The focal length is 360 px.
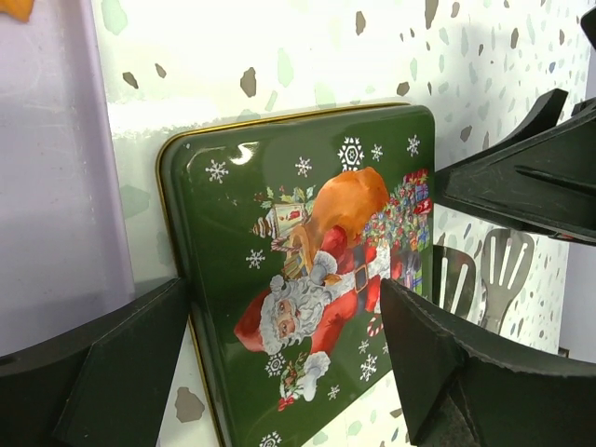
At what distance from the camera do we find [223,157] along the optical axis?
14.1 cm

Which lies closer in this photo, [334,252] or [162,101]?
[162,101]

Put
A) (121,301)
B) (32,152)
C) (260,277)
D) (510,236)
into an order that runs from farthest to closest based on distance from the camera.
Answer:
(510,236), (260,277), (121,301), (32,152)

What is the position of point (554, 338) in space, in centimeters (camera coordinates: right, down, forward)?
(40.7, 18.2, 58.3)

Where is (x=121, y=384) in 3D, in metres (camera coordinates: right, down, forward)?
(-0.046, 0.040, 0.090)

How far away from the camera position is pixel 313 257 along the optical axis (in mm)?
177

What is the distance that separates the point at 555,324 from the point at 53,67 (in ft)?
2.29

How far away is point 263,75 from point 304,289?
10.1 centimetres

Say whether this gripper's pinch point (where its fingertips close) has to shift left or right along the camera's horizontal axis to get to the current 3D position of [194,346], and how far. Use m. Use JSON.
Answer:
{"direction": "left", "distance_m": 0.041}

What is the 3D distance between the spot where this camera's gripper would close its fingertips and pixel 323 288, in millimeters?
41

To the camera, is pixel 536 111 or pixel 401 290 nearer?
pixel 401 290

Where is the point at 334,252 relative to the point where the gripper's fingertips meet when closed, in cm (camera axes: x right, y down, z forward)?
(2.4, -1.1, 3.8)

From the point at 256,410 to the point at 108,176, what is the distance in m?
0.12

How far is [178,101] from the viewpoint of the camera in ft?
0.46

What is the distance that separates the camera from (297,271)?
0.17 m

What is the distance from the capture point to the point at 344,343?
0.665 ft

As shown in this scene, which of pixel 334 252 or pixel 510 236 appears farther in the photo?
pixel 510 236

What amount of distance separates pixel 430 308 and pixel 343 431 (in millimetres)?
180

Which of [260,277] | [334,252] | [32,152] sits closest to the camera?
[32,152]

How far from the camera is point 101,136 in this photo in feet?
0.41

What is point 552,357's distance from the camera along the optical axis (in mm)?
73

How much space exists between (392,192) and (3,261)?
17.7 cm

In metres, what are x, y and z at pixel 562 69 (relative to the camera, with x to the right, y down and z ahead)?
(0.302, -0.184, 0.420)

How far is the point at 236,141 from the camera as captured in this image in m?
0.14

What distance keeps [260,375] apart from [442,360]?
106mm

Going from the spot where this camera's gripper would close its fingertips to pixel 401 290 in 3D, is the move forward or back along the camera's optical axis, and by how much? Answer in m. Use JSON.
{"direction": "back", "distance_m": 0.023}

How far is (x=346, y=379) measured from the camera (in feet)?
0.69
